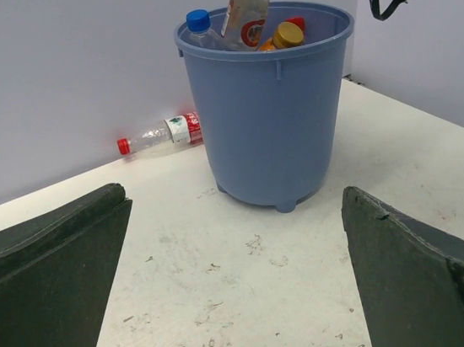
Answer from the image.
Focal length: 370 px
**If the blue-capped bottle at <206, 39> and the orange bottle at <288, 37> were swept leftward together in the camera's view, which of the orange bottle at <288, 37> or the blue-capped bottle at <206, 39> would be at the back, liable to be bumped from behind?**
the orange bottle

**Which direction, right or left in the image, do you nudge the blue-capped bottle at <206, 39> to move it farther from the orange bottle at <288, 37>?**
left

